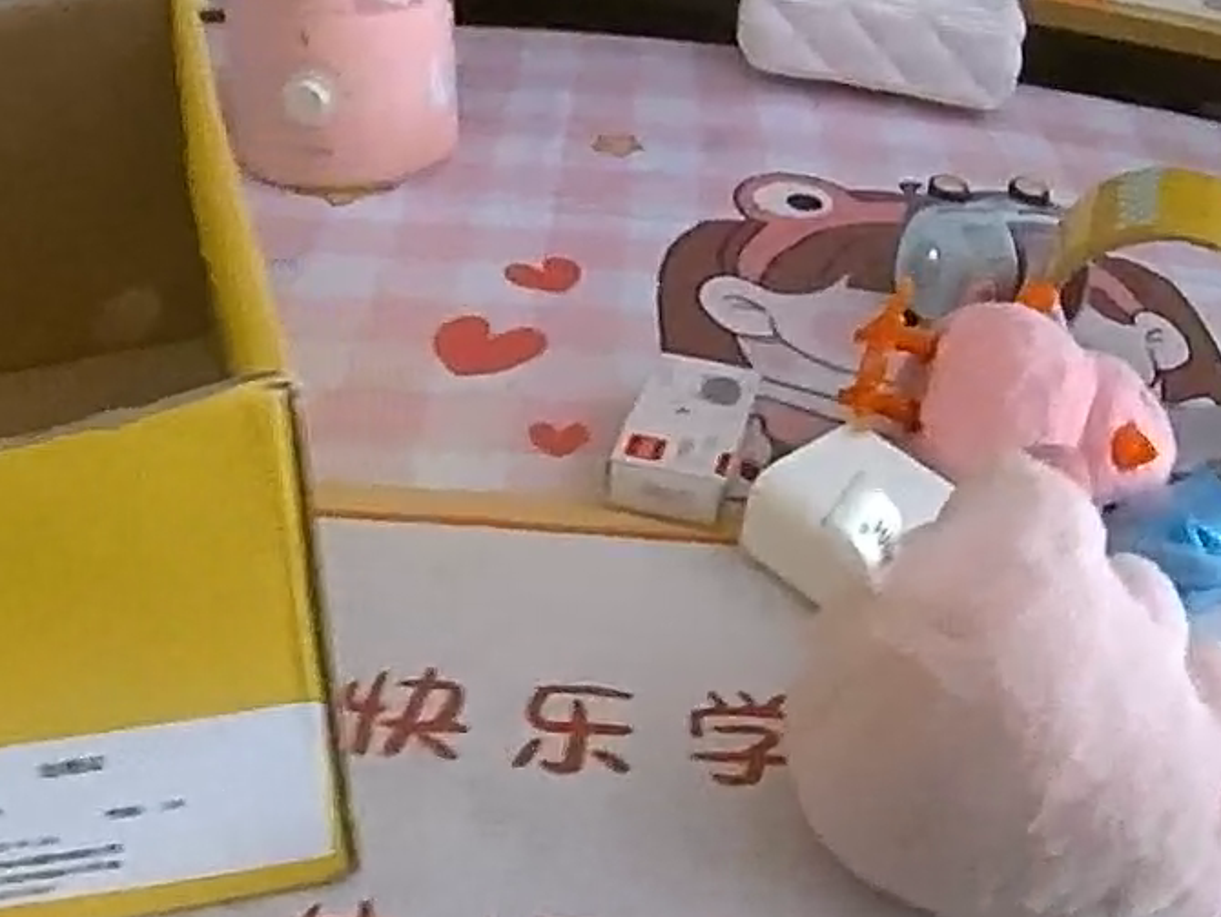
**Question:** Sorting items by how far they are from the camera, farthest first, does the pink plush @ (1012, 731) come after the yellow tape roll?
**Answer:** yes

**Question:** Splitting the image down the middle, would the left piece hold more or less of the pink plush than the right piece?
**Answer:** less

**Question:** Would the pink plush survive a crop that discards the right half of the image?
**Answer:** no

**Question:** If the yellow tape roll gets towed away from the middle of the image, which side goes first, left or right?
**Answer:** right

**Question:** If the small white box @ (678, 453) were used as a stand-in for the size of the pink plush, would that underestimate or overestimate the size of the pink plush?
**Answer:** underestimate

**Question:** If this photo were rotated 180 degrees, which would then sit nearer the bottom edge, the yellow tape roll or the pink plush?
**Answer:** the yellow tape roll

